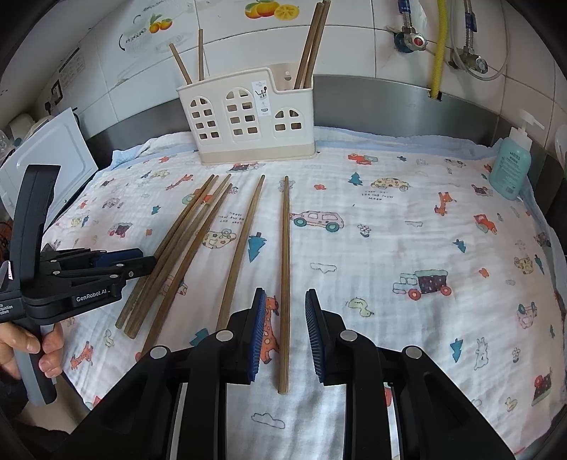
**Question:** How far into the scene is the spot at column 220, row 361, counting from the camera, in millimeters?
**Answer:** It's roughly 65 millimeters from the lens.

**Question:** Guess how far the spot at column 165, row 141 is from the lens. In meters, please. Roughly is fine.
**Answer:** Around 0.41 meters.

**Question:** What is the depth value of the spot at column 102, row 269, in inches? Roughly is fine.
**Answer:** Roughly 5 inches from the viewpoint.

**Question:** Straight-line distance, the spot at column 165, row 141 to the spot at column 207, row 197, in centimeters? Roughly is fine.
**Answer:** 28 centimeters or so.

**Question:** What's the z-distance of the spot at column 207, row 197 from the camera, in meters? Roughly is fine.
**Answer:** 0.27 meters from the camera.

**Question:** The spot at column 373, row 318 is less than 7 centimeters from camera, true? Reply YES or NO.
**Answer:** NO.

